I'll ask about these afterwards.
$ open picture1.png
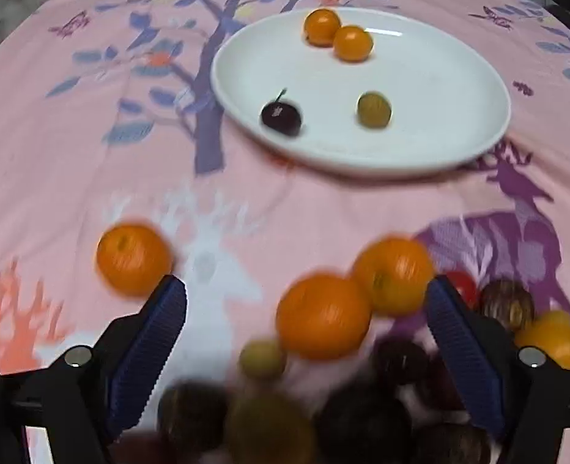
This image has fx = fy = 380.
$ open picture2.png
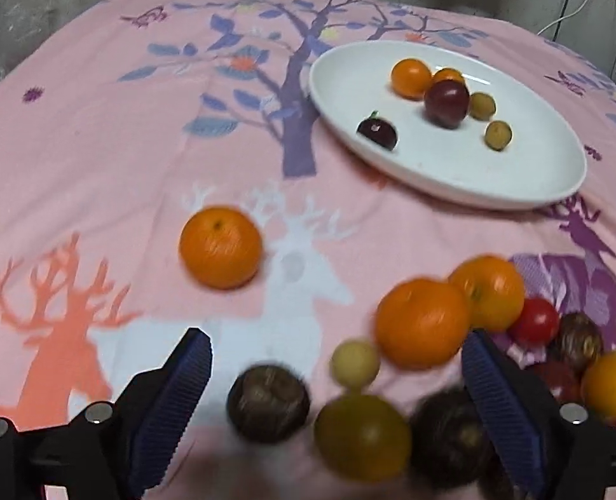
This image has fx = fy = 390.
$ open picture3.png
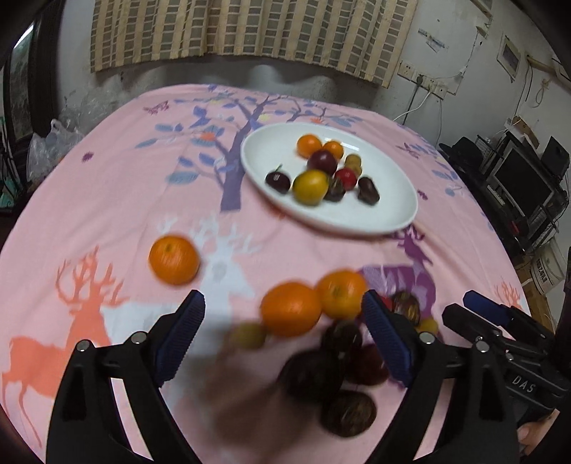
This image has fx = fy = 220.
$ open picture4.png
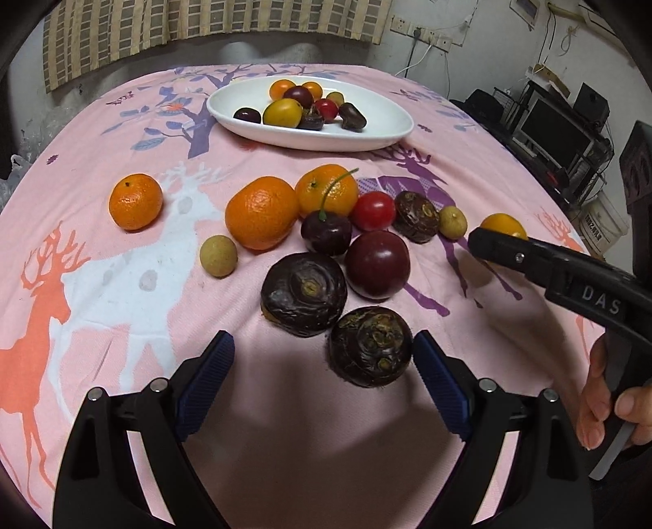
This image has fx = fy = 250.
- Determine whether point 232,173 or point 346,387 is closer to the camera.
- Point 346,387.
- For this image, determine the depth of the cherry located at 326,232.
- 13.5 cm.
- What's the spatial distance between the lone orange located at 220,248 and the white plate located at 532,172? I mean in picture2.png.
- 26.7 cm.
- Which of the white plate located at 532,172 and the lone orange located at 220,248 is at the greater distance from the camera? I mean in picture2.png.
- The white plate.
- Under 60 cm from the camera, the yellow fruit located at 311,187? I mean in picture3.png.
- Yes.
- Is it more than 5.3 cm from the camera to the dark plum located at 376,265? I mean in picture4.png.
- Yes.
